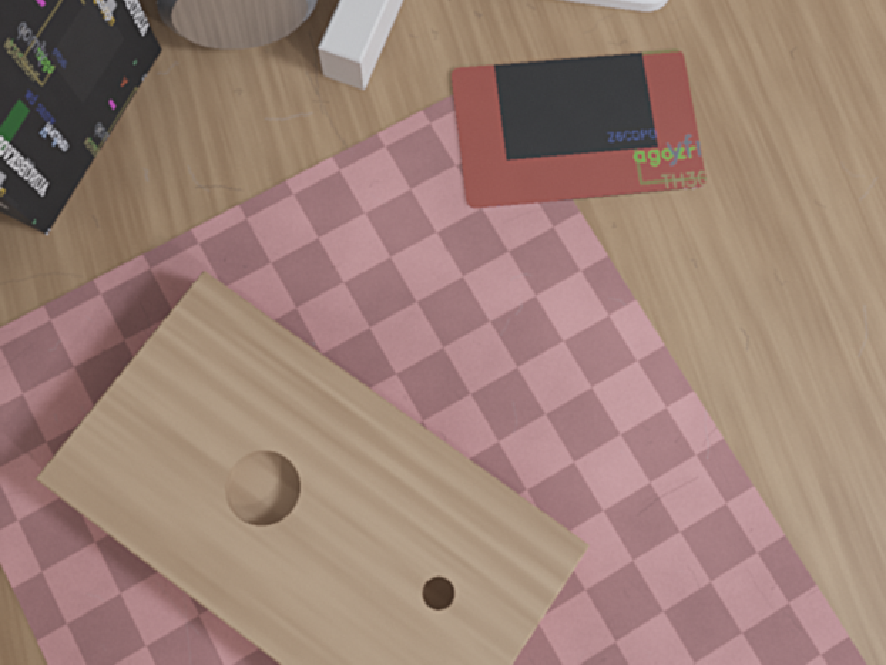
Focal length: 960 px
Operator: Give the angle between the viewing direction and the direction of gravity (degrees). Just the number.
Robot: 13
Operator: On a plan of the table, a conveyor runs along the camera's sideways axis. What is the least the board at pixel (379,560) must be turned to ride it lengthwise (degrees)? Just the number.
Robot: 35
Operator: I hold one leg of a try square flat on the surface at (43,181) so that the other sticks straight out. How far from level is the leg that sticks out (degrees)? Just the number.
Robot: 0
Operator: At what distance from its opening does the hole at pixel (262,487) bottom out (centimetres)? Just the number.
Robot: 0.7
